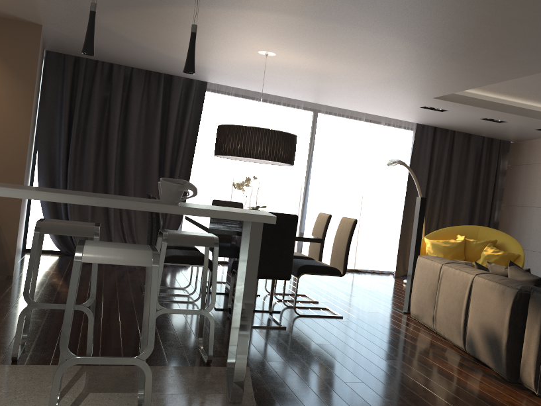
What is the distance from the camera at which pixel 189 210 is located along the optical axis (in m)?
2.95

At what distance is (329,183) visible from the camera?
9.19 meters

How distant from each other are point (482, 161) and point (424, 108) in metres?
2.58

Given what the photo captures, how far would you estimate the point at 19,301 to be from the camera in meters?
4.95

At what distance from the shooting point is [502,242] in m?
7.82

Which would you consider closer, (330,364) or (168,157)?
(330,364)

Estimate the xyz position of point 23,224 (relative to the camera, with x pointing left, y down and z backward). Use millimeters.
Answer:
(2923, 259, -7257)

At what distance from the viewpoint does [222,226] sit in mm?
5373

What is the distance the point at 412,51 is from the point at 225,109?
397cm

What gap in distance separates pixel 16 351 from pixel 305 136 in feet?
20.3

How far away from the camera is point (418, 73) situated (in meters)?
5.78

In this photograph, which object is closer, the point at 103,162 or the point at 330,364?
the point at 330,364

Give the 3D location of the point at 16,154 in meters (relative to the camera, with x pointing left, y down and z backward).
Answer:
(2.48, -0.48, -6.00)

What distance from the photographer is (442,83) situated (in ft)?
19.9

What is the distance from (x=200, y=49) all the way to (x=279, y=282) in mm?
3046

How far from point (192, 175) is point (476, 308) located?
4957 mm

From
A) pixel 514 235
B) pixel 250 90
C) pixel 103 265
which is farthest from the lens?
pixel 514 235

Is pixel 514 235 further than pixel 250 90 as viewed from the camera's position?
Yes

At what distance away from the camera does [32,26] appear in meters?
5.98

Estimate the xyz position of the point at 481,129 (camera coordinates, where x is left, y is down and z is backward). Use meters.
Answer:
(-3.30, -1.15, -8.85)

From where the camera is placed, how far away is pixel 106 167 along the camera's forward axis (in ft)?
25.5

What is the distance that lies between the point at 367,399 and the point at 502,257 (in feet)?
15.7

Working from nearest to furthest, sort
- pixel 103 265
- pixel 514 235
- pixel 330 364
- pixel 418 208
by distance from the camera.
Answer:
pixel 330 364 < pixel 418 208 < pixel 103 265 < pixel 514 235
